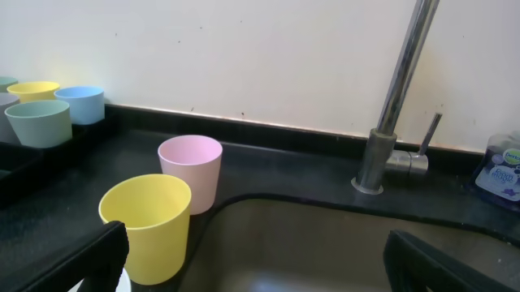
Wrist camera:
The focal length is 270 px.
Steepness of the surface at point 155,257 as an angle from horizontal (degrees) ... 85
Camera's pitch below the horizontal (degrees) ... 28
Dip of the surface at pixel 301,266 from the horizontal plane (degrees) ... 1
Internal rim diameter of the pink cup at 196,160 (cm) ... 6.6
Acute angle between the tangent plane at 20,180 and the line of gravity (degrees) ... 4
